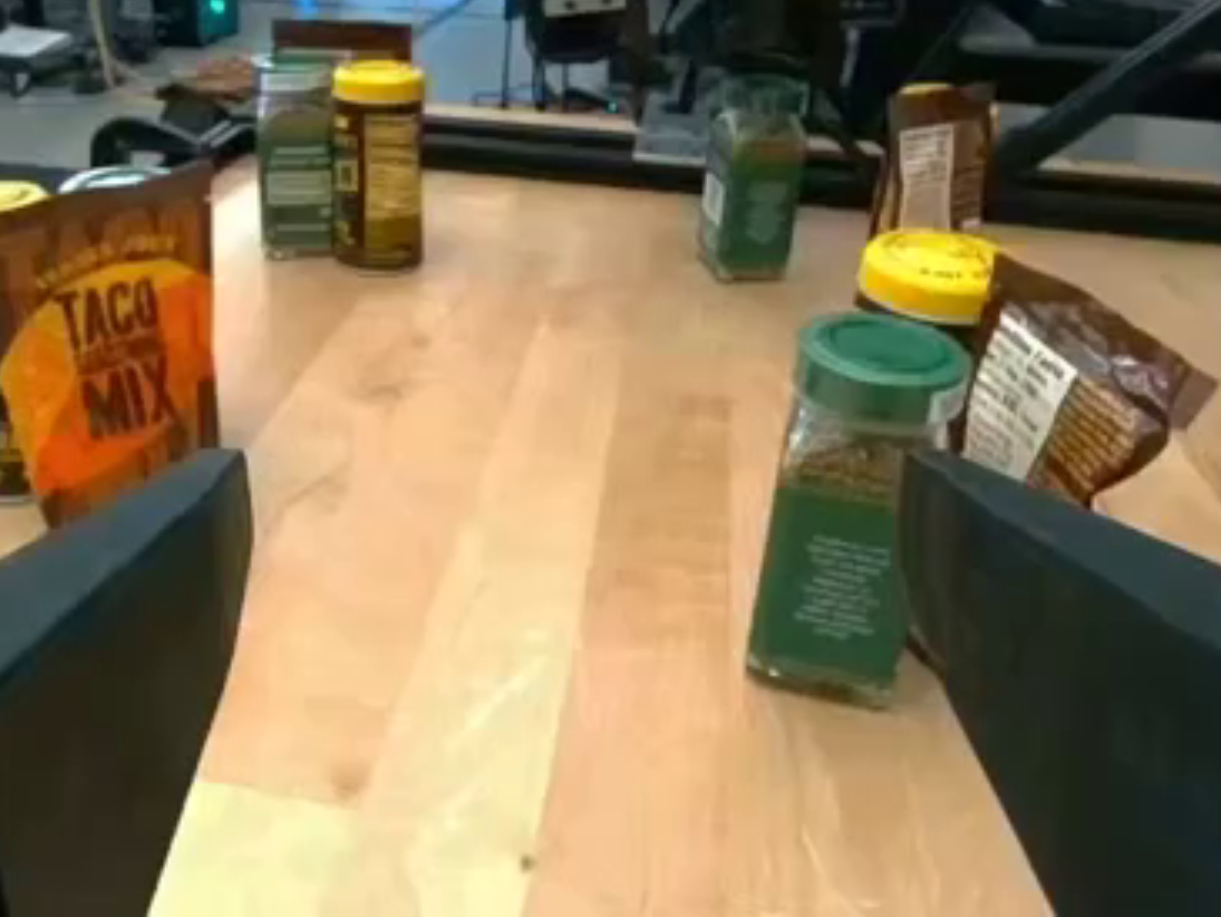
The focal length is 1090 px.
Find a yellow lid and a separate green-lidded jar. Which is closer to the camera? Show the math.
Yellow lid: pixel (921, 266), depth ≈ 33.9 cm
Separate green-lidded jar: pixel (884, 369), depth ≈ 27.4 cm
Comparison: 27.4 < 33.9
Closer to the camera: separate green-lidded jar
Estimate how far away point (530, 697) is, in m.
0.313
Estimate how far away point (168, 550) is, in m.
0.085
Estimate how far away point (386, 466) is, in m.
0.420
